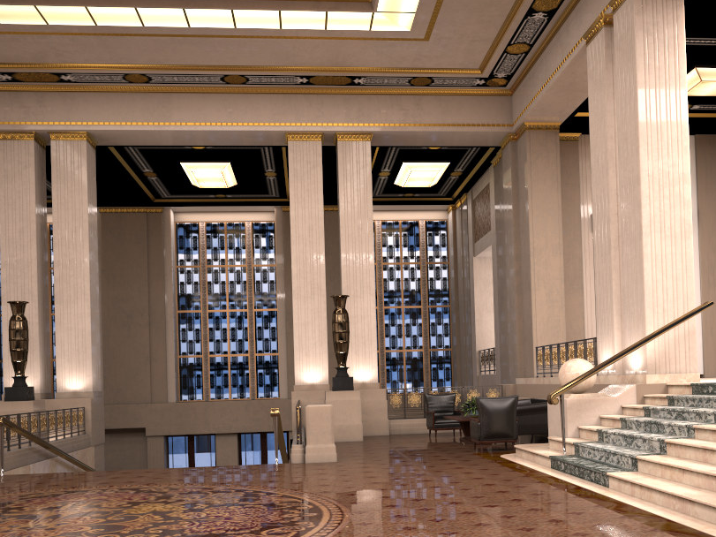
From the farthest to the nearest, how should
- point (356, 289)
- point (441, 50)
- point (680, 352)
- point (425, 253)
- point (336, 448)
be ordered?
point (425, 253), point (356, 289), point (441, 50), point (336, 448), point (680, 352)

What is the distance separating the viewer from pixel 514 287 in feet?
54.8

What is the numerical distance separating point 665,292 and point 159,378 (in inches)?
628

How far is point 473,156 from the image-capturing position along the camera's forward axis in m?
19.3

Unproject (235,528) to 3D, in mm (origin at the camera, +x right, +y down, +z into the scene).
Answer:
(-961, 2018, 5903)

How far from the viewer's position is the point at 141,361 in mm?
22440

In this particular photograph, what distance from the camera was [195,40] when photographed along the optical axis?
14676 millimetres

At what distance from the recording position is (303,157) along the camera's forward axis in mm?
16745

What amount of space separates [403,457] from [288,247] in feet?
42.9

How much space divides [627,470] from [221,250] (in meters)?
17.8

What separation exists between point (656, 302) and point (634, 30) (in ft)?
11.9

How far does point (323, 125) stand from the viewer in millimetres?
16700

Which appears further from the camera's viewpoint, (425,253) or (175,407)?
(425,253)

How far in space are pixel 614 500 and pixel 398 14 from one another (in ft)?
32.0

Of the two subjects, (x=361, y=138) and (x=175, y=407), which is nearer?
(x=361, y=138)

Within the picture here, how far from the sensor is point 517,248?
1677 centimetres

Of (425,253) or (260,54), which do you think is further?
(425,253)

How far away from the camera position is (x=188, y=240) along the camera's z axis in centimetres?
2371

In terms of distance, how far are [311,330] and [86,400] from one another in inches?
184

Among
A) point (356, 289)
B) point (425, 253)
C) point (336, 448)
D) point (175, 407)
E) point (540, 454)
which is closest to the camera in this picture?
point (540, 454)

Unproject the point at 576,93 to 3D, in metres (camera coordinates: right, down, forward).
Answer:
(4.07, -3.23, 14.83)

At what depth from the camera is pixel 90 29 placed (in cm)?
1421

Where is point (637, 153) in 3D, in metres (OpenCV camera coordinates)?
(3.72, -1.52, 10.47)
